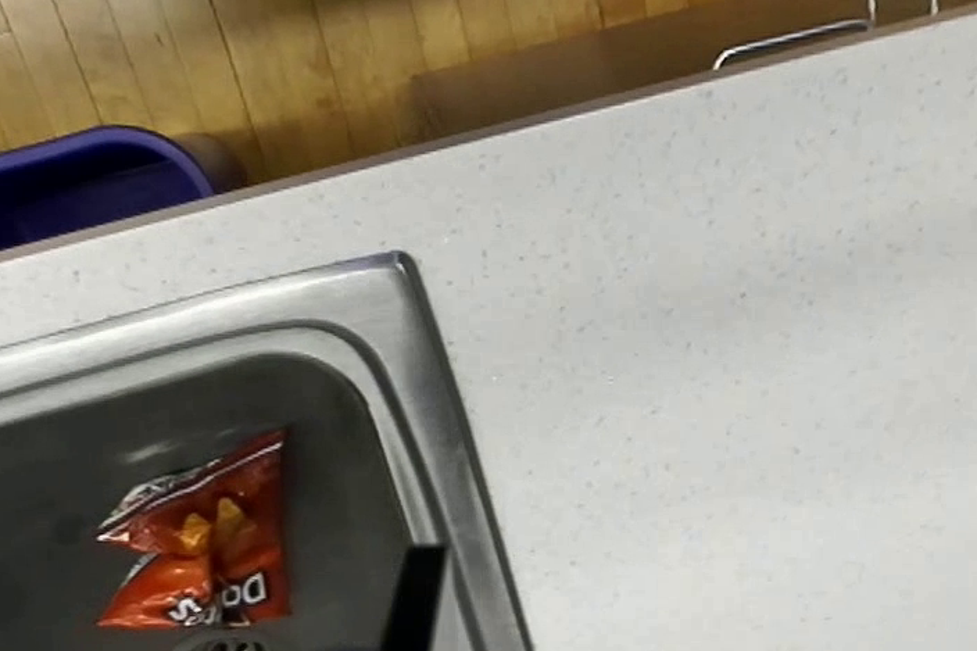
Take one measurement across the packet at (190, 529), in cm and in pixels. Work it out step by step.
Real span ~ 11.3 cm
Edge pixels: (99, 532), (281, 527)
Apparent span = sqrt((281 - 99)**2 + (532 - 527)**2) = 182 px
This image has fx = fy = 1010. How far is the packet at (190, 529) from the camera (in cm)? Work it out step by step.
Distance = focal length * real span / apparent span = 1010 * 11.3 / 182 = 62.7 cm
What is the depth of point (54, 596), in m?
0.712
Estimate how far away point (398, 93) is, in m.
1.296
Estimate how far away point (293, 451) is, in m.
0.693
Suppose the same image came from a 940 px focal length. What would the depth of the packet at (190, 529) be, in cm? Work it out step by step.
Distance = focal length * real span / apparent span = 940 * 11.3 / 182 = 58.4 cm
